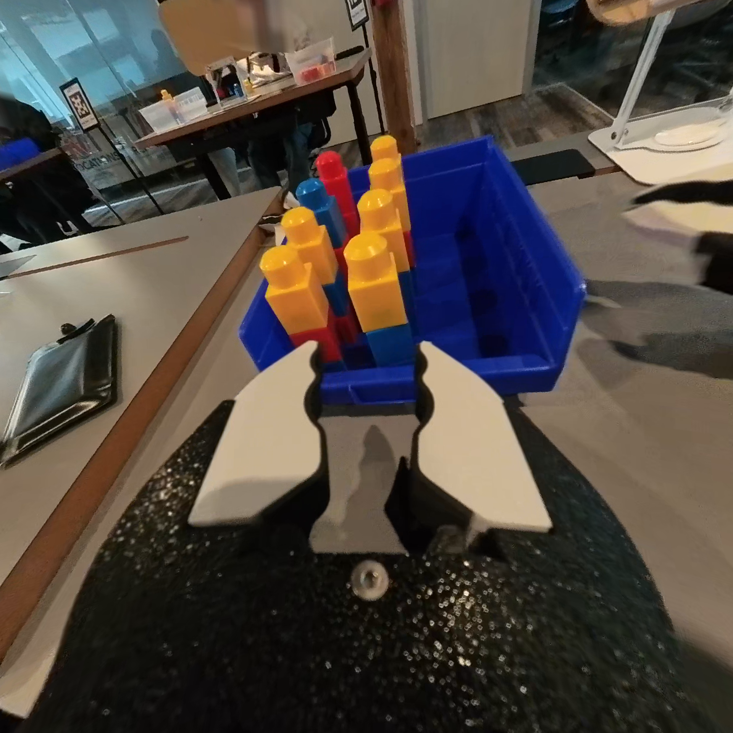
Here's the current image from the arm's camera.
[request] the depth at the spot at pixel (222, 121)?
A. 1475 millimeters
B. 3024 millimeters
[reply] A.
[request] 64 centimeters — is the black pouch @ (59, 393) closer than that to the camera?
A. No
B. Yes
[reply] B.
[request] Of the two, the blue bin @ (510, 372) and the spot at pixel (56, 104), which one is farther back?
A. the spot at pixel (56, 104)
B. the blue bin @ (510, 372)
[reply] A.
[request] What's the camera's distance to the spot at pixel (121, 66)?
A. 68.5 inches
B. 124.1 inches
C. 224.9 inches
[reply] B.
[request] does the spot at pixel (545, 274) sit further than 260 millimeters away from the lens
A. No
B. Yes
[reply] A.
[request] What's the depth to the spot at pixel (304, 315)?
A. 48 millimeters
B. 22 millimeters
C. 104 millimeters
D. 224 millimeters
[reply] D.
